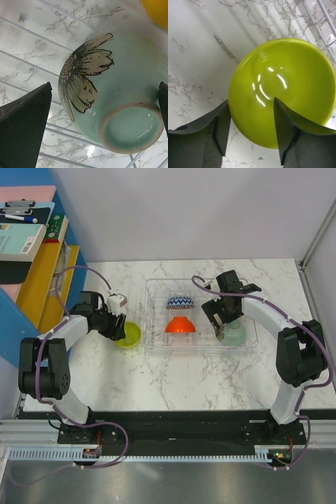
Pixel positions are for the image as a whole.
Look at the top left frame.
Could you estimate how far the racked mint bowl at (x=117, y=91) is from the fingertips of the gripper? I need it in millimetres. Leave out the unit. 15
